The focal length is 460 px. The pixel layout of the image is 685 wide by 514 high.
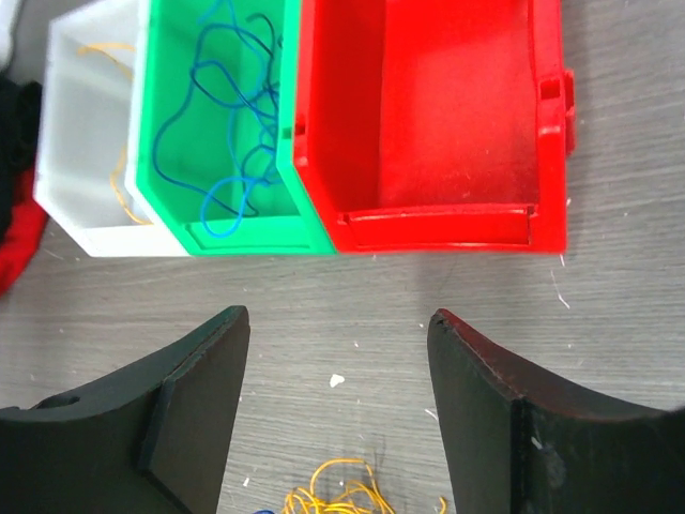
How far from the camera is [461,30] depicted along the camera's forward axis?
0.891ft

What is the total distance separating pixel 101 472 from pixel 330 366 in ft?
0.797

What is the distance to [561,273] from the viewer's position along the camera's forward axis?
23.5 centimetres

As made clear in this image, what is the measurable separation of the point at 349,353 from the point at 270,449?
0.092 meters

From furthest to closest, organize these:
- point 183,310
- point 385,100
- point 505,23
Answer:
1. point 183,310
2. point 385,100
3. point 505,23

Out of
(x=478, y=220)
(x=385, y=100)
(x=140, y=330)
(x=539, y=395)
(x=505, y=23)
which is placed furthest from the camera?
(x=140, y=330)

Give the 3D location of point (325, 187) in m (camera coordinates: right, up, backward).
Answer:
(-0.008, 0.035, -0.238)

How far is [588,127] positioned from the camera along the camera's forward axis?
0.771 feet

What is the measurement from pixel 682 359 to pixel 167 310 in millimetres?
345

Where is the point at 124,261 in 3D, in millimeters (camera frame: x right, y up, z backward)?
(-195, -4, -413)

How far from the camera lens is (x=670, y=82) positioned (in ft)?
0.717

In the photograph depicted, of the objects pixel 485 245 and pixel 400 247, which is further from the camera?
pixel 400 247

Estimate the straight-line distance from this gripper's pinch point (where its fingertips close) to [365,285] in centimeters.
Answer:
14.3

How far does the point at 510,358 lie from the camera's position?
0.099 m

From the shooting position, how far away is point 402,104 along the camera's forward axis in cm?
28.6

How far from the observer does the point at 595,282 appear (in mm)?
227

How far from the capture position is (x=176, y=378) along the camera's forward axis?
8.7 centimetres

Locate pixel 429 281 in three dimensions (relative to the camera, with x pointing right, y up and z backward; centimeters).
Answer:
(5.1, -1.4, -27.0)

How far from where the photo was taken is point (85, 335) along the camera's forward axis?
0.434 meters

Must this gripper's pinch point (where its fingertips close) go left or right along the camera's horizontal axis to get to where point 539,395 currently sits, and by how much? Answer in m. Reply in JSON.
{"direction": "right", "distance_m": 0.035}

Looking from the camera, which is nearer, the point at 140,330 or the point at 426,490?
the point at 426,490

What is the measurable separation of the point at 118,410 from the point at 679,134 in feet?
0.835

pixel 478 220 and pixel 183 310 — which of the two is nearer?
pixel 478 220

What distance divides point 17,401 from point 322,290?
39.8 centimetres

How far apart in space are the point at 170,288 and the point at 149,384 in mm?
316

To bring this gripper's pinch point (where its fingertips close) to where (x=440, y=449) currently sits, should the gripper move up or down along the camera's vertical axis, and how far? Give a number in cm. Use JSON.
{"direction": "down", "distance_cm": 8.8}

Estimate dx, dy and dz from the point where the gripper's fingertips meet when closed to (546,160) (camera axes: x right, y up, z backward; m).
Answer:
(0.080, 0.057, -0.025)
